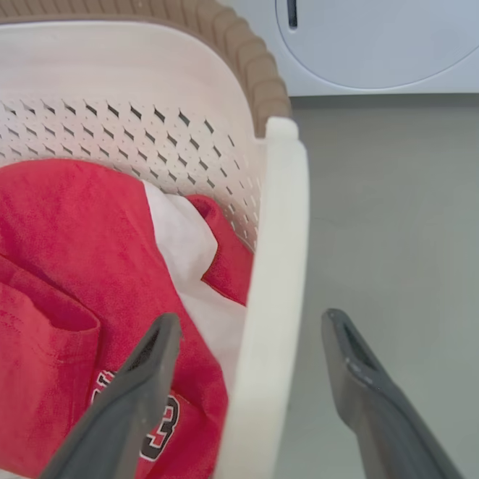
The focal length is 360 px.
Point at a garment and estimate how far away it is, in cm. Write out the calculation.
Pixel: (53, 299)
Edges: (31, 477), (120, 174)
Apparent size = √((120 − 31)² + (477 − 174)²) = 316 px
Physical size ≈ 16.3 cm
Distance = focal length × physical size / apparent size = 360 × 16.3 / 316 = 18.6 cm
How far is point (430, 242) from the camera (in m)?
0.230
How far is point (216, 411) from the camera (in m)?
0.182
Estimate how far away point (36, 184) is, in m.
0.191
